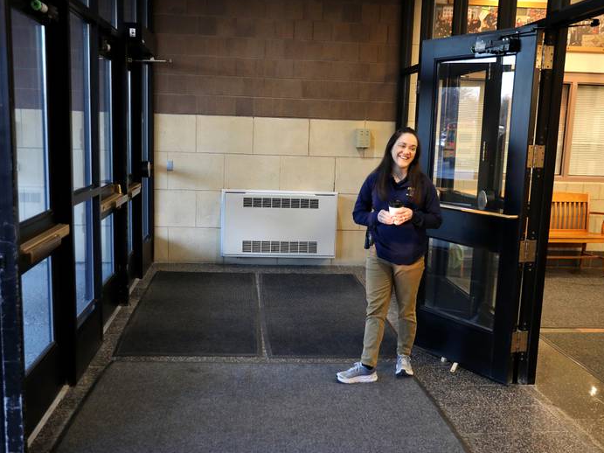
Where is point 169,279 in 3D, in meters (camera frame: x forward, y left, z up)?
(5.41, 1.23, -0.49)

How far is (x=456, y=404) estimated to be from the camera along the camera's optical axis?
310 centimetres

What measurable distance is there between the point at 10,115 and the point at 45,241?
25.5 inches

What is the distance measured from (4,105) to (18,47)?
47cm

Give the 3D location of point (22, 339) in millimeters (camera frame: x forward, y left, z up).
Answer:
(2260, 1086, -439)

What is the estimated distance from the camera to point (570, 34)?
6005mm

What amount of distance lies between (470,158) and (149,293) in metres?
2.83

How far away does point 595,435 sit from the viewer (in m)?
2.83

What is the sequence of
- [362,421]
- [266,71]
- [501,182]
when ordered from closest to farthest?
[362,421] < [501,182] < [266,71]

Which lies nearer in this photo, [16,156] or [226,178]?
[16,156]

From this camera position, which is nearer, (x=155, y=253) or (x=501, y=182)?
(x=501, y=182)

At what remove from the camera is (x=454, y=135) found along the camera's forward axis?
3691 mm

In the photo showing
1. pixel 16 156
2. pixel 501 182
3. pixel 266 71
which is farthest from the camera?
pixel 266 71

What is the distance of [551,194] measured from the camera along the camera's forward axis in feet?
10.6

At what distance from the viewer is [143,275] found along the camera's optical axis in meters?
5.39

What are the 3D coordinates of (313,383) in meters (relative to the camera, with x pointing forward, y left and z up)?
(3.29, -0.06, -0.88)

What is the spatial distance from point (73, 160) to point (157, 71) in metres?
2.87

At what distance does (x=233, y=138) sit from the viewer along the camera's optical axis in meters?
5.94

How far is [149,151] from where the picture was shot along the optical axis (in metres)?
5.76

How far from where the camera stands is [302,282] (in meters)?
5.53

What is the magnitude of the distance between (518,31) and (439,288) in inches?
62.6

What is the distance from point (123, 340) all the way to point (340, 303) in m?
1.85
